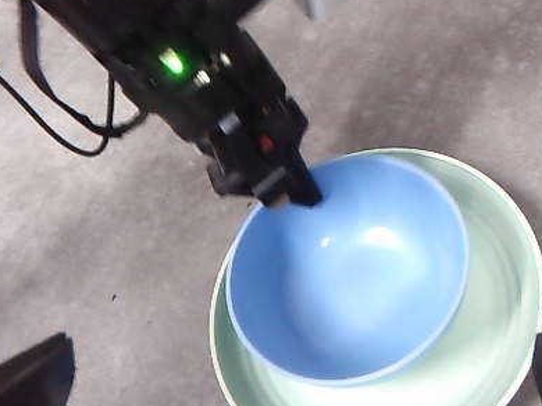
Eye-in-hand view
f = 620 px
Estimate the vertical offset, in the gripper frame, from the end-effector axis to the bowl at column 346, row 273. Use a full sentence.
The up/down move of the end effector in its own frame that lines it up with the bowl at column 346, row 273 is 10.9 centimeters down.
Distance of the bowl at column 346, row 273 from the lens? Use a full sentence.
Seen from the camera, the bowl lies at a depth of 38.6 centimeters.
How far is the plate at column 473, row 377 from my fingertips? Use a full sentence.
The gap from the gripper tips to the plate is around 24.2 centimeters.
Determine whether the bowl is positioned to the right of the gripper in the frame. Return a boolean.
True
